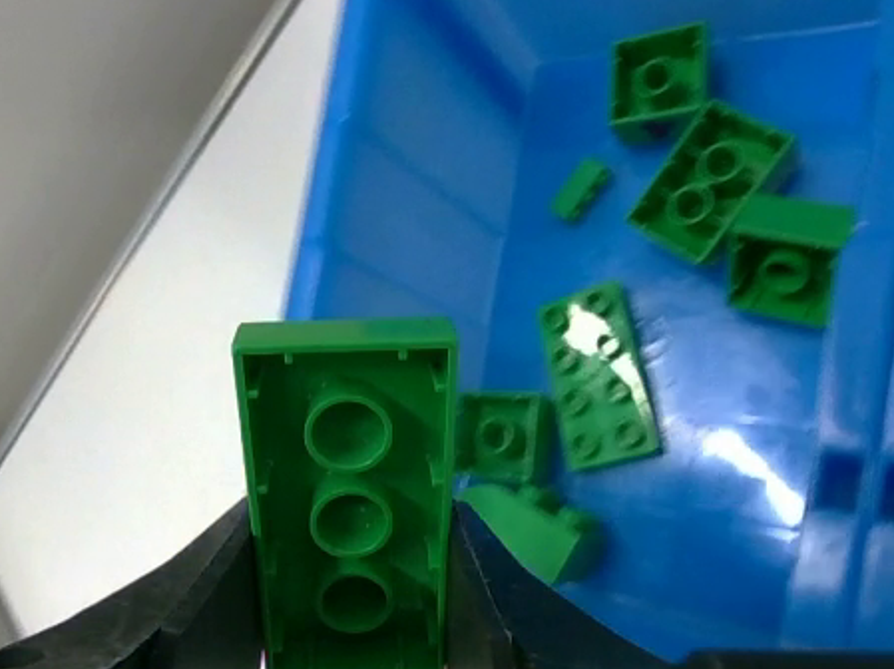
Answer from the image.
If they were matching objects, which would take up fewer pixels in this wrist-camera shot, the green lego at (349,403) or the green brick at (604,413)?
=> the green brick
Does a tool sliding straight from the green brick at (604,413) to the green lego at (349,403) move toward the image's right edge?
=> no
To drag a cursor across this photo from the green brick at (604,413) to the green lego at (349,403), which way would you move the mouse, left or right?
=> left
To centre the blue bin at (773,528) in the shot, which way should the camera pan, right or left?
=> right
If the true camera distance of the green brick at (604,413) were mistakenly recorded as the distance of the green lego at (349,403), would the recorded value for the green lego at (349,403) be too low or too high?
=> too high
